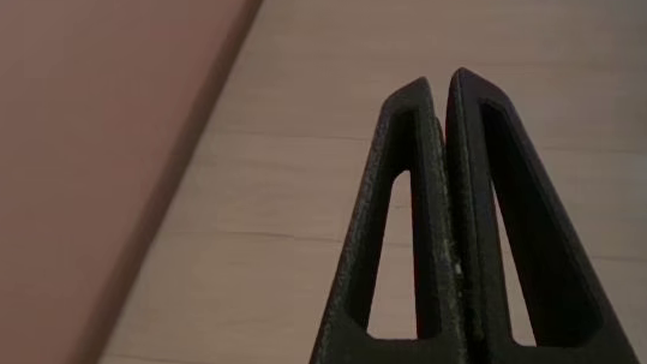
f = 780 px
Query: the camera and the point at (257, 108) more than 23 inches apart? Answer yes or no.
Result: Yes
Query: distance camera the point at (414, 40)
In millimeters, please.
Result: 1305 millimeters
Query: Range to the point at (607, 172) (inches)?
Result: 41.8 inches
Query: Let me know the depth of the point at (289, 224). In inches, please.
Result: 41.6 inches
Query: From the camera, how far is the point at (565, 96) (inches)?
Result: 46.4 inches
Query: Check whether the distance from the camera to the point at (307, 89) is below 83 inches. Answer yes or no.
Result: Yes
